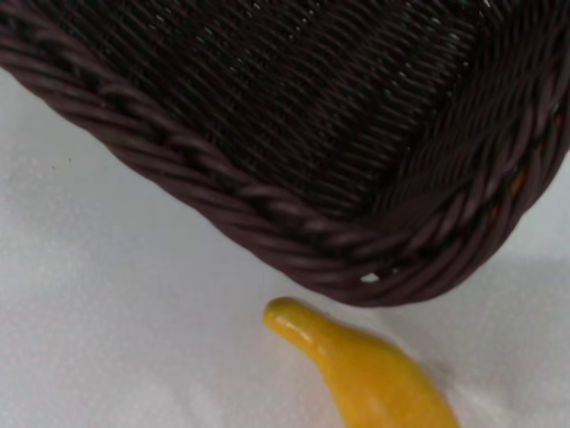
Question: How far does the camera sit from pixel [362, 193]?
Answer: It's roughly 11.5 in from the lens.

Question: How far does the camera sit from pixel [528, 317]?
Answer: It's roughly 12.3 in from the lens.

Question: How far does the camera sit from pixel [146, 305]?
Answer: It's roughly 10.7 in from the lens.

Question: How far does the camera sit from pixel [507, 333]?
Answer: It's roughly 12.1 in from the lens.

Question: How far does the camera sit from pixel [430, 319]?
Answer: It's roughly 12.0 in from the lens.

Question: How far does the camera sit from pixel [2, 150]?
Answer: It's roughly 11.4 in from the lens.

